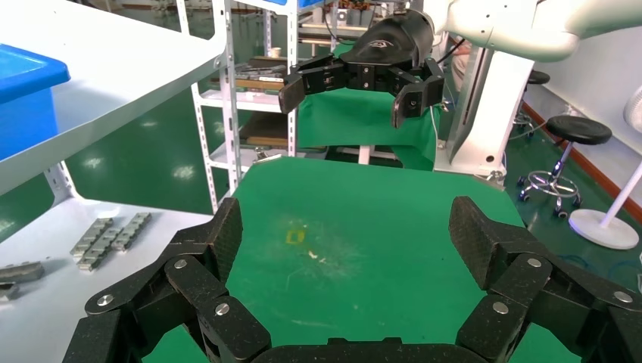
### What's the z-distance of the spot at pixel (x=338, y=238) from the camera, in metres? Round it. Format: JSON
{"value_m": 0.61}

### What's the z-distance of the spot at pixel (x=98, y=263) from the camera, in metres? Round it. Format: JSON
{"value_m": 0.67}

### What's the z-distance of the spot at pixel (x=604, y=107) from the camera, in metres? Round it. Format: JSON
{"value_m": 2.56}

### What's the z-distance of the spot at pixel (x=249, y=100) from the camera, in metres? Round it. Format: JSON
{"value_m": 1.58}

